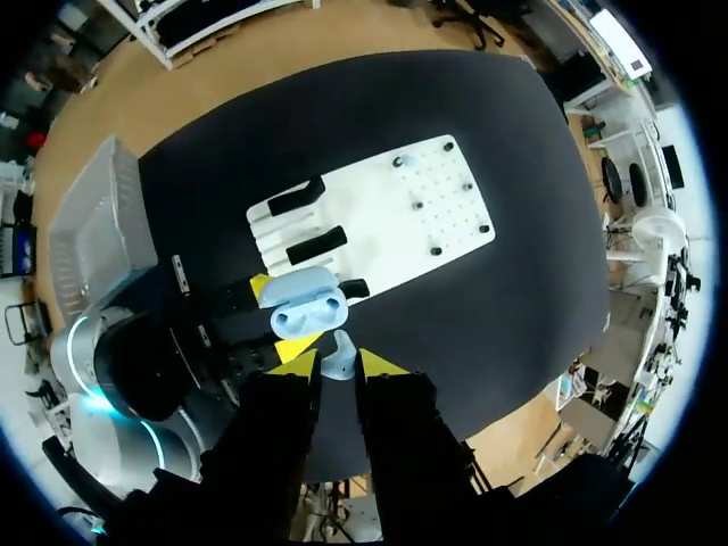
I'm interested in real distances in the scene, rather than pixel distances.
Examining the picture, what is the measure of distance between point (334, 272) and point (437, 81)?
0.338m

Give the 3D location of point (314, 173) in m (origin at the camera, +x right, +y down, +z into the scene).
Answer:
(-0.042, -0.115, 0.283)

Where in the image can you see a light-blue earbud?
[338,354]

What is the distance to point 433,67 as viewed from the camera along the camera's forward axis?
27.7 cm

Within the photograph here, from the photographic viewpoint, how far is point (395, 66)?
0.277 m

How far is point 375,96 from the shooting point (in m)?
0.280

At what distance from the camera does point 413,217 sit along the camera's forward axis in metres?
0.283

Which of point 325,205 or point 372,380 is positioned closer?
point 372,380

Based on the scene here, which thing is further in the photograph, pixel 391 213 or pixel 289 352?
pixel 391 213

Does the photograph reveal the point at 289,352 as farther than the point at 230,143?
No

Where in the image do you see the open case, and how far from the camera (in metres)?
(304, 303), 0.139 metres

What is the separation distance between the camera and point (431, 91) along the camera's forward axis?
0.918 feet

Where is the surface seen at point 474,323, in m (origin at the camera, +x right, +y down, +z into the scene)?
(0.176, 0.081, 0.296)

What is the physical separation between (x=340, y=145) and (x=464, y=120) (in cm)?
19.5

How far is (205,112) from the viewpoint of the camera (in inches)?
11.40

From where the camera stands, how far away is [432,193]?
28.3 centimetres

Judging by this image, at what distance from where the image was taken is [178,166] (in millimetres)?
277

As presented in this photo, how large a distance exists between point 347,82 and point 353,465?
1.990ft

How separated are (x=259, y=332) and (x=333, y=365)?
0.223 meters
